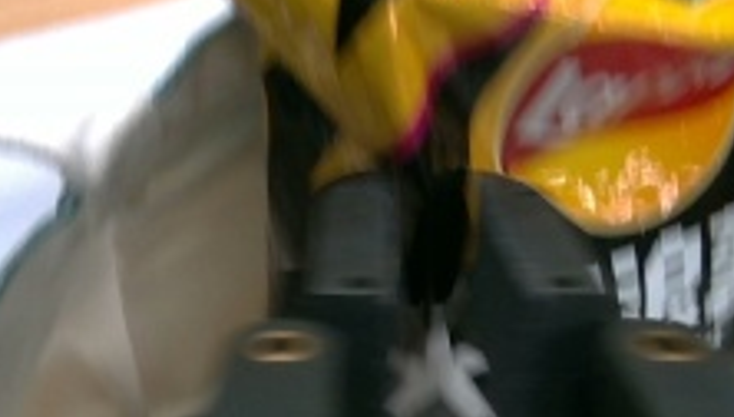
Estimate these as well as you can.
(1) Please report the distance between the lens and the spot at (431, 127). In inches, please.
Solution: 3.9 inches.
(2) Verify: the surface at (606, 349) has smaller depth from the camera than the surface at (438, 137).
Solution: Yes.
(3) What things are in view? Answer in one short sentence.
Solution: There is a yellow and black snack bag, a beige-grey item on the left, and the gripper's dark fingers.
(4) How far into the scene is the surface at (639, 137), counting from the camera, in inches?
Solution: 4.4 inches.
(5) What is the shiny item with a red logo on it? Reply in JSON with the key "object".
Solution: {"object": "snack bag"}
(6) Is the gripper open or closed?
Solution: Slightly open
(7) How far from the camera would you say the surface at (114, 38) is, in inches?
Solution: 14.2 inches.
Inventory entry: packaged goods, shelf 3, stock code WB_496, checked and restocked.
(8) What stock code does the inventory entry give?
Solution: WB_496
